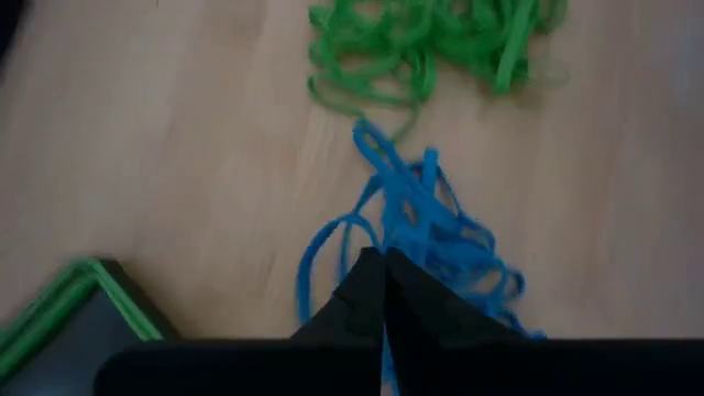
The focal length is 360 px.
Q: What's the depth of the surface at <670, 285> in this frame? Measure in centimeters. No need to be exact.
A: 17 cm
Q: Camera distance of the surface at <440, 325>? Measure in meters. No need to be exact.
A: 0.06 m
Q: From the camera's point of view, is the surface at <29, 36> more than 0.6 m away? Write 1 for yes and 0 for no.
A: 0
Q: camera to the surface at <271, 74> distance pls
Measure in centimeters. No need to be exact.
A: 22 cm
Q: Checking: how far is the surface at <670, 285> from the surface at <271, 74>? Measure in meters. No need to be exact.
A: 0.24 m
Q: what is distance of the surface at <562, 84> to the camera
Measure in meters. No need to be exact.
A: 0.20 m
